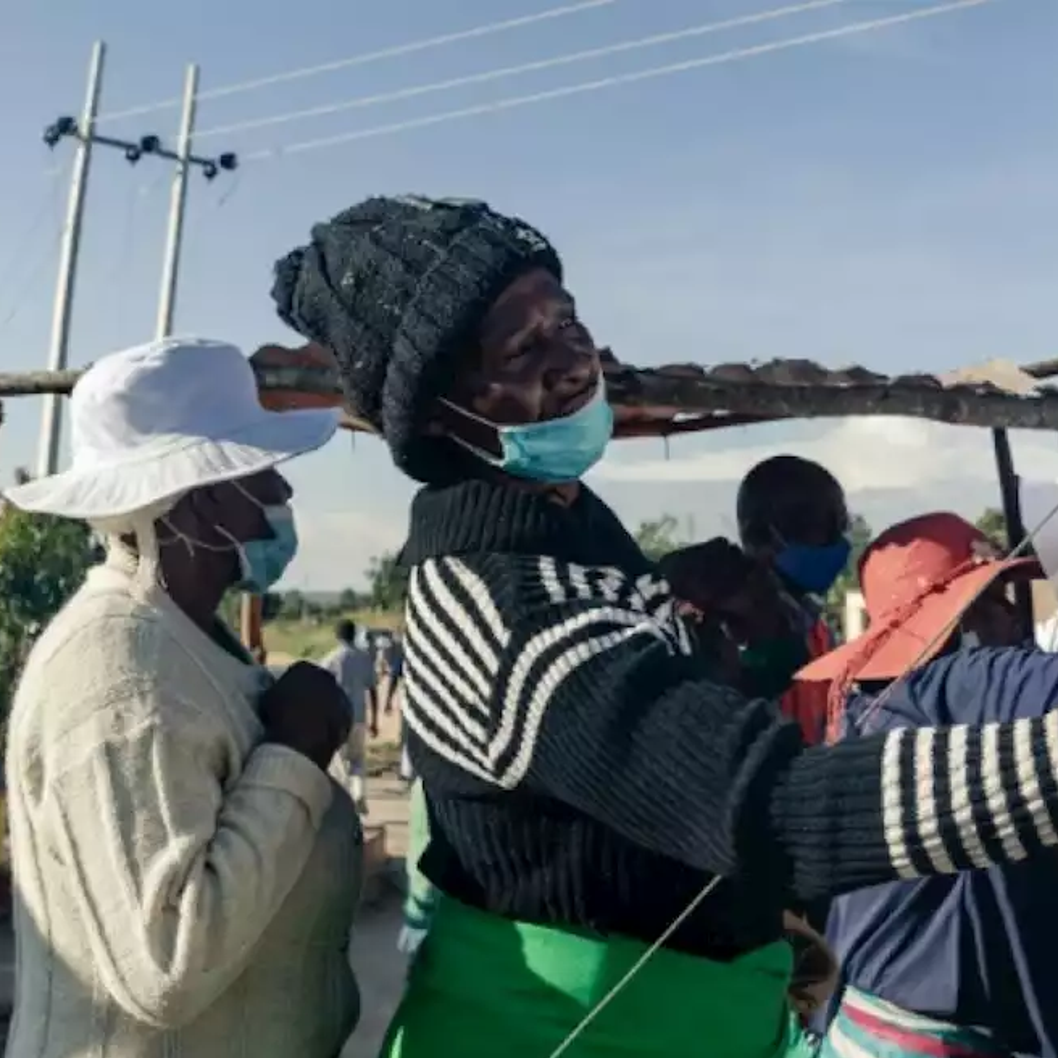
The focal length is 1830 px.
Question: I need the depth offset of the blue face mask @ (550, 442) relative to the surface at (989, 747), please. Tell me briefly.
Answer: The gap is 0.36 m.

Question: I need the depth offset of the wooden beam @ (739, 397) relative to the surface at (794, 860), please. Tell me briefly.
Answer: The gap is 1.03 m.

Question: I need the depth offset of the surface at (671, 916) relative to the striped sweater sleeve @ (739, 760), please. Tell me briefly.
Answer: The gap is 0.26 m.

Question: Calculate the distance from the wooden beam @ (739, 397) to the blue face mask @ (550, 442). Tell me briefly.
Answer: About 0.75 m, straight-line.

Question: How far back from the lens is the surface at (439, 255)? Tell me briefly.
Answer: Its depth is about 1.59 m.

Question: Distance of the striped sweater sleeve @ (739, 760) relative to the surface at (794, 860)? Tell me briefly.
Answer: It comes to 0.08 m.

